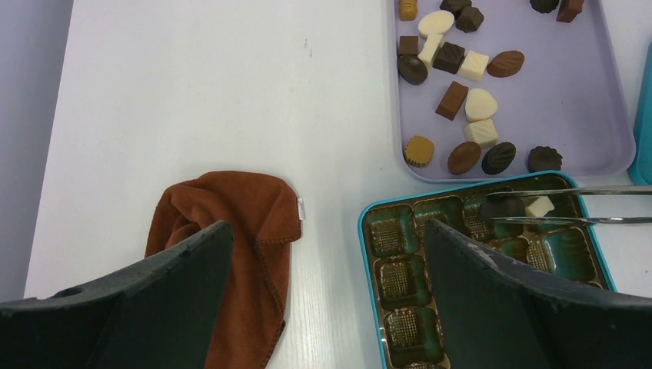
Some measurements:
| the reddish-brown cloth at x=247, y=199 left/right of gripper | Left |
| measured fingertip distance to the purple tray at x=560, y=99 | 12.8 in |
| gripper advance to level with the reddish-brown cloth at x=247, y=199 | 5.2 in |
